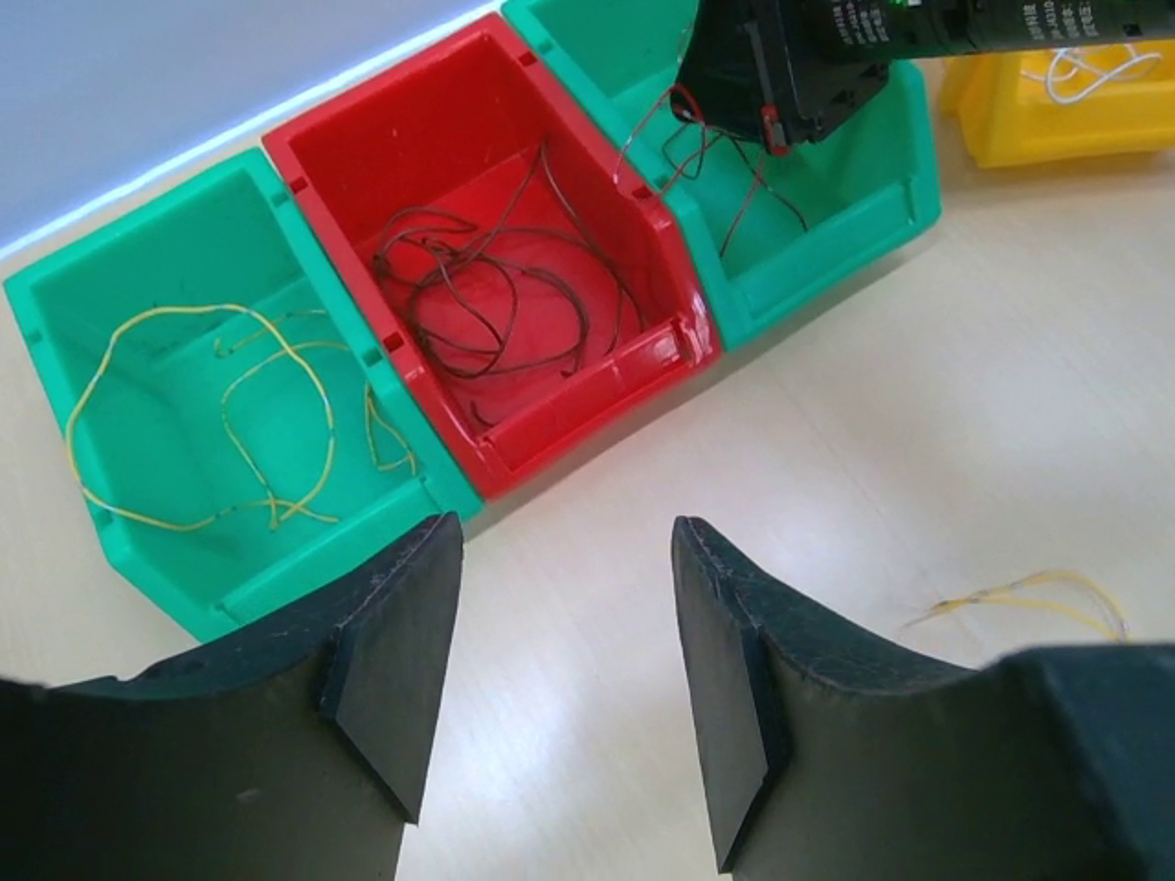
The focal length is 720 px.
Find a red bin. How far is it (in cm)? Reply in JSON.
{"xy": [434, 142], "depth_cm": 35.0}
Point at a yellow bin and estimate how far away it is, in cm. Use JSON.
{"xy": [1018, 123], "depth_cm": 32.3}
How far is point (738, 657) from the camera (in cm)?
8.2
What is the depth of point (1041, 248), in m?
0.34
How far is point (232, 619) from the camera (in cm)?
26.6
